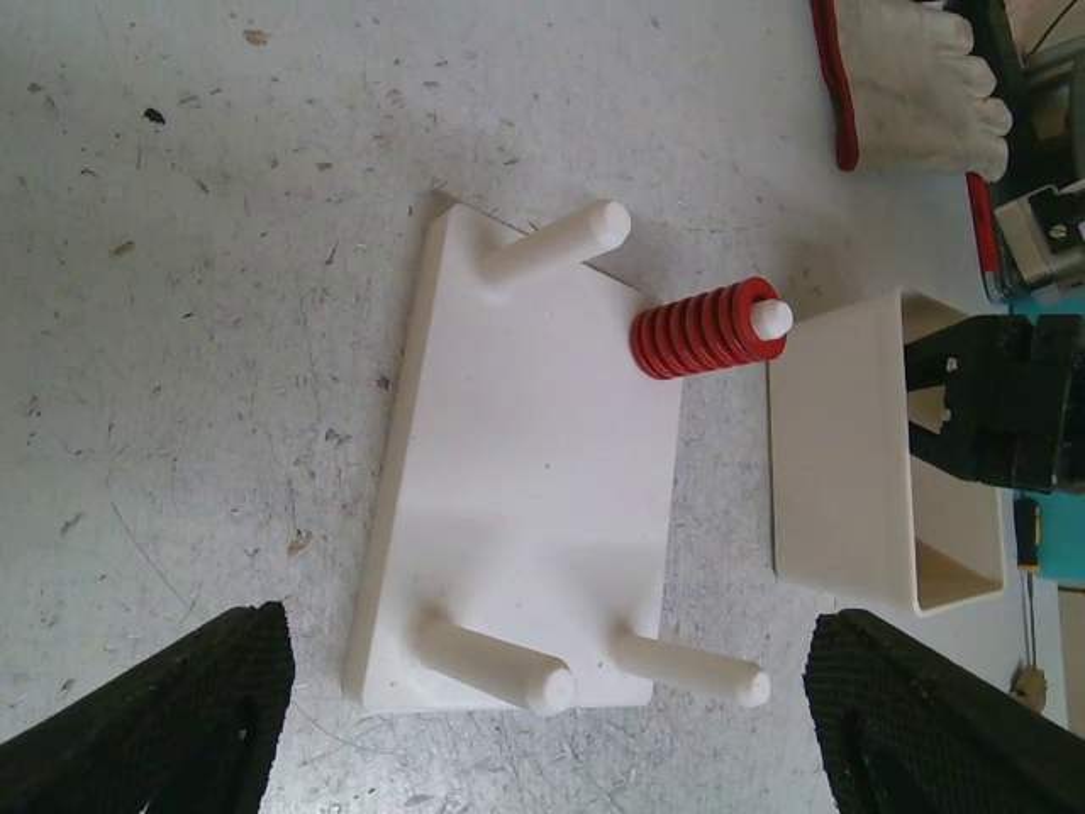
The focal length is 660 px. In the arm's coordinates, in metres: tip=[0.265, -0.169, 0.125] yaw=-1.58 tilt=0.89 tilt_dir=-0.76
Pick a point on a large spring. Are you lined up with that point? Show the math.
Large spring: pixel (733, 326)
Where the gripper would land if lowered vertically: (292, 586)
Error right in the image ≈ 0.124 m
Error up in the image ≈ 0.083 m
Image right, in the arm's axes = (cos(yaw), sin(yaw)) = (cos(-1.58), sin(-1.58)) = (-0.009, -1.000)
Image up, in the arm's axes = (-sin(yaw), cos(yaw)) = (1.000, -0.009)
Move = error right × image right + error up × image up = 0.124 × (-0.009, -1.000) + 0.083 × (1.000, -0.009) = (0.082, -0.125) m
Target = tip + move = (0.265, -0.169) + (0.082, -0.125) = (0.347, -0.294) m
Length of the move = √(0.082² + (-0.125)²) = 0.149 m
Lined up (within 0.02 m)? 0.149 ≥ 0.02, so no
